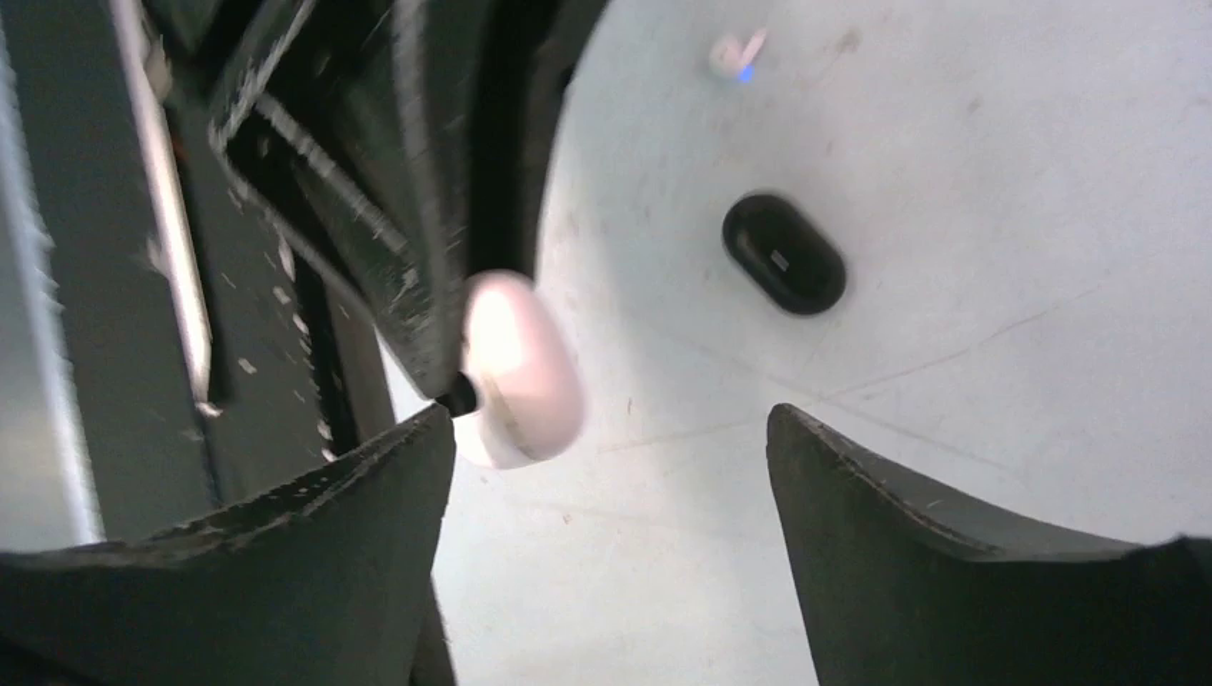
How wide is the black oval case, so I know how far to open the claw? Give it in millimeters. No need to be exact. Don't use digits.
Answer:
Thirty-seven millimetres.
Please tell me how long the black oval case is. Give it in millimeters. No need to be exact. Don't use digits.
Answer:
Sixty-five millimetres.
